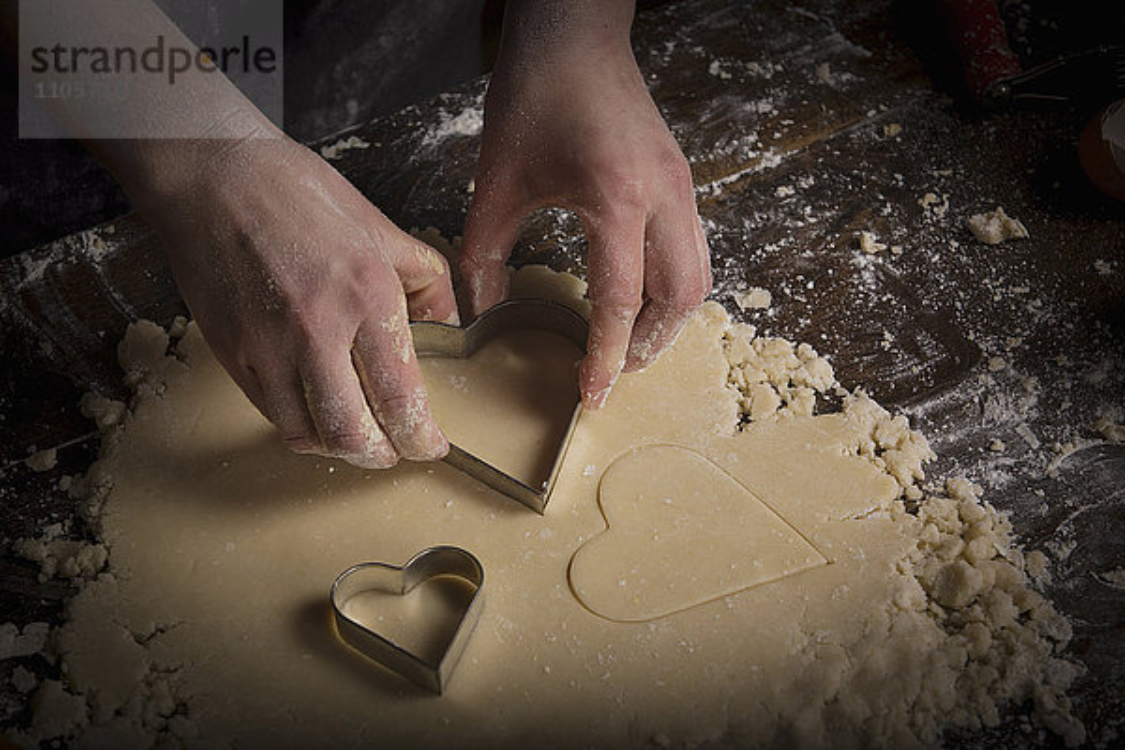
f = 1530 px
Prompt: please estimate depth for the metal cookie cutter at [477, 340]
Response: The depth is 589 mm.

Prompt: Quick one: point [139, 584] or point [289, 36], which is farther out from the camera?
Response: Point [289, 36] sits farther back.

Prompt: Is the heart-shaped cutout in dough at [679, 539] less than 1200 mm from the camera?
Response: Yes.

